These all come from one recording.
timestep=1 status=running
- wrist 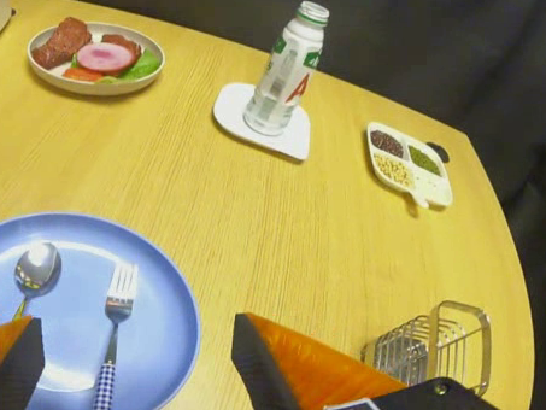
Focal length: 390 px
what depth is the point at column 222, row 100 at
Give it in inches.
Looks like 21.1 inches.
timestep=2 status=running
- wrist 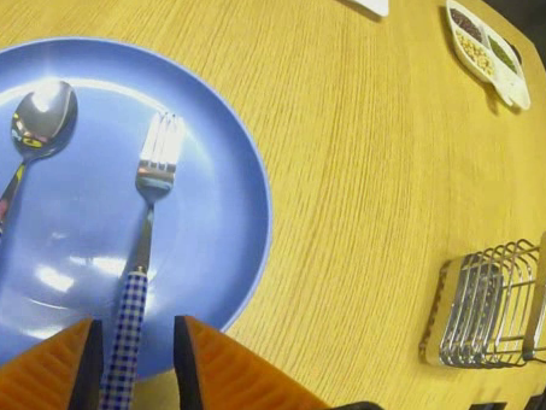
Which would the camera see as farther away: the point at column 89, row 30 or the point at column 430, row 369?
The point at column 430, row 369 is further away.
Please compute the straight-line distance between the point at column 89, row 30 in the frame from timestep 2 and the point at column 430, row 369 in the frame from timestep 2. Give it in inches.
It comes to 15.3 inches.
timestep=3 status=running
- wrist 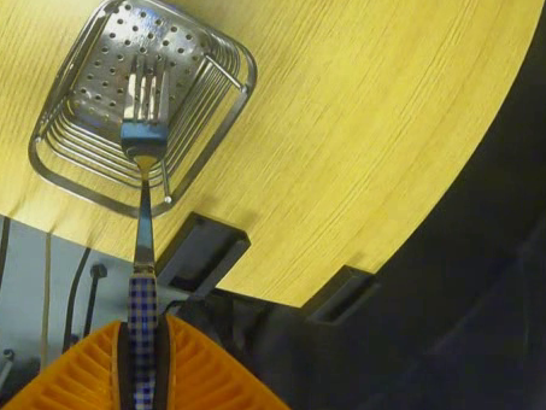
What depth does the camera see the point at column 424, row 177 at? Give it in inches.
14.3 inches, roughly.
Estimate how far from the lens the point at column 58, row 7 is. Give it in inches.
Somewhere near 7.5 inches.
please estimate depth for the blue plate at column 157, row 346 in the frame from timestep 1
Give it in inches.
Estimated at 10.7 inches.
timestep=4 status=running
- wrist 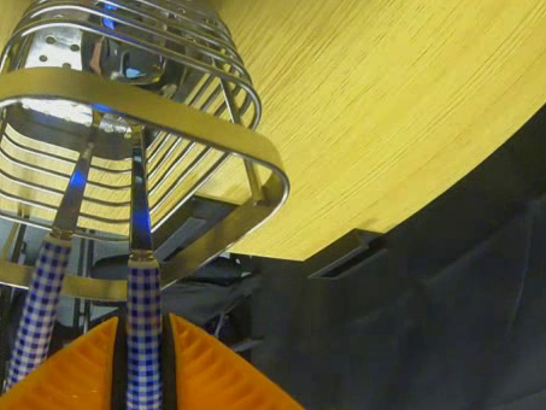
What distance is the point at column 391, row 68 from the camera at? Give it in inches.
That's 8.4 inches.
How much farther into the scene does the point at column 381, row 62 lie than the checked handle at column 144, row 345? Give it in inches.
Just about 3.6 inches.
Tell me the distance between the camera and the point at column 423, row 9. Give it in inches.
7.0 inches or so.
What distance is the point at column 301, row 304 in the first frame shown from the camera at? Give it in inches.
Depth: 14.5 inches.
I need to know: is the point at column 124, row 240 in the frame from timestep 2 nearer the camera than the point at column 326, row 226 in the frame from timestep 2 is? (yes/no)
Yes
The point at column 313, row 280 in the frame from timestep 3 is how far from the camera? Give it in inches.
Approximately 15.9 inches.
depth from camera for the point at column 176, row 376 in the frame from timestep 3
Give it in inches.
About 4.0 inches.
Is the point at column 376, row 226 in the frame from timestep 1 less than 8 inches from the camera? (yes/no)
No
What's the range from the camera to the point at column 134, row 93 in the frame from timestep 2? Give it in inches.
Around 8.7 inches.
